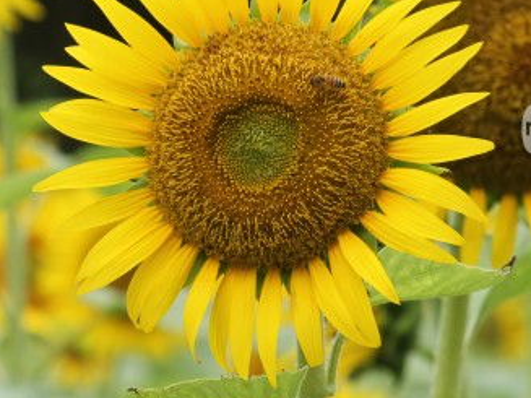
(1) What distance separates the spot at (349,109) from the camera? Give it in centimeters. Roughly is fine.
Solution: 83 cm.
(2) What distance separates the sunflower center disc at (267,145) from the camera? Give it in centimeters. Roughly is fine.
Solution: 84 cm.
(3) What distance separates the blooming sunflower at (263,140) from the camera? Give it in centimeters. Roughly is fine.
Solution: 84 cm.
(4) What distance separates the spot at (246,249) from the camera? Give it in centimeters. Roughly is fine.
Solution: 83 cm.
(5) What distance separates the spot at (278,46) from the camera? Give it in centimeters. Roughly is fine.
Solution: 84 cm.
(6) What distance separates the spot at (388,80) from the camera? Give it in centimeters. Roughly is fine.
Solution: 83 cm.
